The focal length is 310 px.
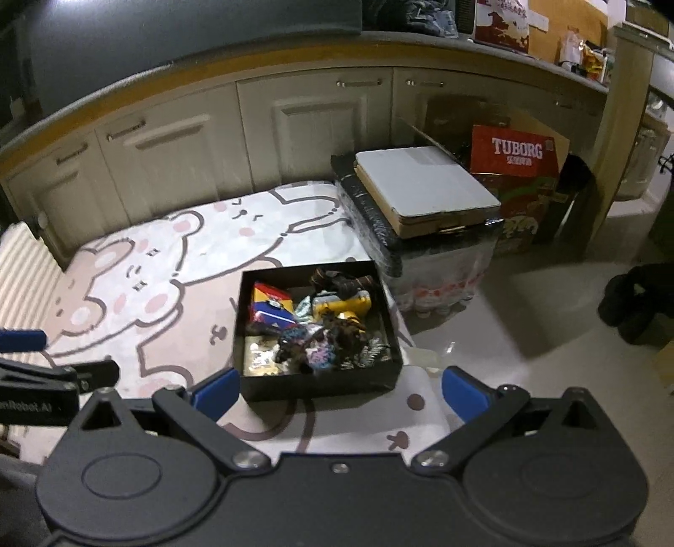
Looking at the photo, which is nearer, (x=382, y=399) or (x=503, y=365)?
(x=382, y=399)

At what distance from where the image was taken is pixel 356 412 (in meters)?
0.37

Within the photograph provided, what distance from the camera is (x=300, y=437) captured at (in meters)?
0.35

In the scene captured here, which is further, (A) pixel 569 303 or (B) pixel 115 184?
(A) pixel 569 303

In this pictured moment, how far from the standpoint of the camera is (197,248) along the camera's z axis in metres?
0.59

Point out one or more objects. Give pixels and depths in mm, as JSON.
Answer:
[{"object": "shallow black rectangular box", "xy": [320, 379], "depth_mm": 344}, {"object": "yellow plastic toy", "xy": [348, 306], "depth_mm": 404}, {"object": "pink-and-white cartoon-bear rug", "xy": [177, 295], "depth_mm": 503}, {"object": "red-and-blue carton", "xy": [273, 312], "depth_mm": 411}]

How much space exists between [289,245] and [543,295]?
654 mm

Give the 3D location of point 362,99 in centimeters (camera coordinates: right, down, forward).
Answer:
(4.2, -44.3, 62.6)

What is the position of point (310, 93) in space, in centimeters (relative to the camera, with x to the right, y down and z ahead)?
(-7.5, -43.6, 59.0)

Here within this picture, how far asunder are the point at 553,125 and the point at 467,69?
421 millimetres

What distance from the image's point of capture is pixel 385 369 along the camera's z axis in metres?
0.34

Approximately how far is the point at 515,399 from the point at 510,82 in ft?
3.04

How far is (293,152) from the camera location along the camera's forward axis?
27.11 inches

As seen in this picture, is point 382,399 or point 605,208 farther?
point 605,208

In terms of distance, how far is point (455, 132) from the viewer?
0.72m

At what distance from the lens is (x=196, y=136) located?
1.923 feet

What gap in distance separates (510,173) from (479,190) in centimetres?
19.0

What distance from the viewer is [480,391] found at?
0.09 meters
